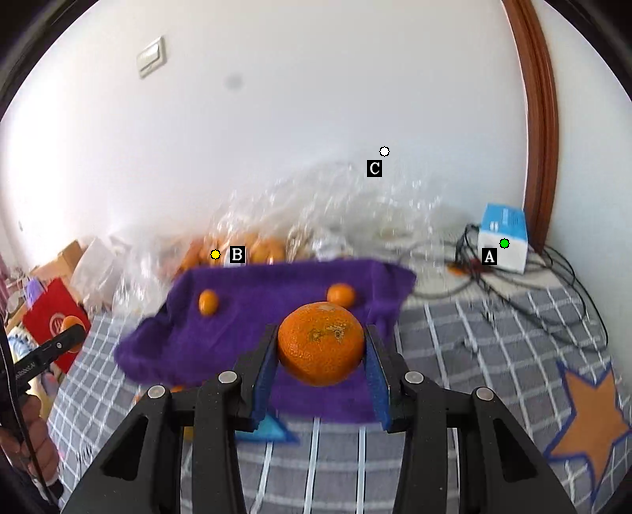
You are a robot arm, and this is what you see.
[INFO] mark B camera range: 45 cm.
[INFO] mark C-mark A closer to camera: Mark A.
